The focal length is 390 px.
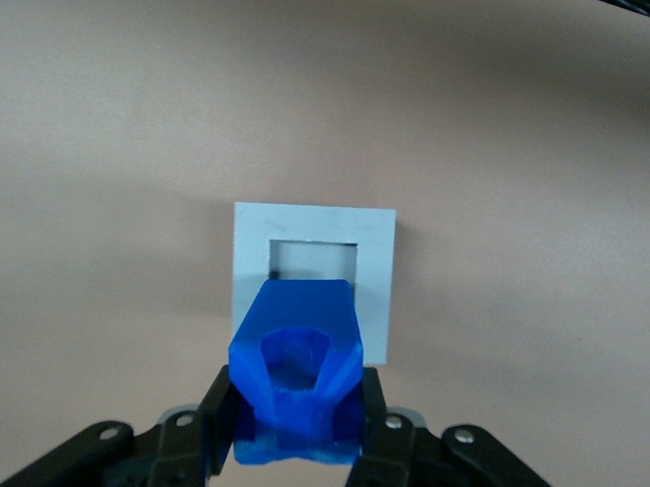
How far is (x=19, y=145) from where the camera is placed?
284 millimetres

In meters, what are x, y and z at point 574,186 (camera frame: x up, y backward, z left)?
(0.045, -0.299, -0.188)

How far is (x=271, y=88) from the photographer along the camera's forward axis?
28.5cm

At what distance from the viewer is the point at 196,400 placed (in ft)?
1.00

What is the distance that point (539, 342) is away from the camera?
31.0 centimetres

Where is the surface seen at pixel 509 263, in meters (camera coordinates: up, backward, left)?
(-0.015, -0.303, -0.140)

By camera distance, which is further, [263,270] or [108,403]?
[108,403]

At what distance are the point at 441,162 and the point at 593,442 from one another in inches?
10.35

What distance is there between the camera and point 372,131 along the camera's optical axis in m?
0.29

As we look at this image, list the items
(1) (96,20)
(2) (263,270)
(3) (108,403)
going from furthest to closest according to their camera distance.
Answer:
1. (3) (108,403)
2. (1) (96,20)
3. (2) (263,270)

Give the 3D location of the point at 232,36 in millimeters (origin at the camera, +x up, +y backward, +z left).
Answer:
(151, -281, 70)

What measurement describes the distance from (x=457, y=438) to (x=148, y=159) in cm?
27.5

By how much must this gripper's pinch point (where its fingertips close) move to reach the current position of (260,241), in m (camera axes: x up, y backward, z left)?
(0.055, -0.064, 0.029)

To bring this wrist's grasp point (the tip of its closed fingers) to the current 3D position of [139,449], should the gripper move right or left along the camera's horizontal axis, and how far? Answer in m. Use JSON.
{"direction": "left", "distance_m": 0.040}

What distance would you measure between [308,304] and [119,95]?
0.22 meters

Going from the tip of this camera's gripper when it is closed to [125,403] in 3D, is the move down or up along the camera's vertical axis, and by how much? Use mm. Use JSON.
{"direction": "down", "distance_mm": 72}

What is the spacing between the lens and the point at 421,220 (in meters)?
0.30

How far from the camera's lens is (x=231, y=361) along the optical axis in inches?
5.34

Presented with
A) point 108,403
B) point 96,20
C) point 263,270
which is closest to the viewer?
point 263,270

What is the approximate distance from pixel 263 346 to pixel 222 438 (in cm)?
3.3

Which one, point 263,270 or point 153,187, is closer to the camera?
point 263,270

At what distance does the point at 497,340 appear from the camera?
0.31 metres

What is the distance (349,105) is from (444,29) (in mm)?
88

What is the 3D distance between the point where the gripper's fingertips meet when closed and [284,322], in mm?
24

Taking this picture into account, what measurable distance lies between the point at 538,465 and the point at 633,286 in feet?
0.54

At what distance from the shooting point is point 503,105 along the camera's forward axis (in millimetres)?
291
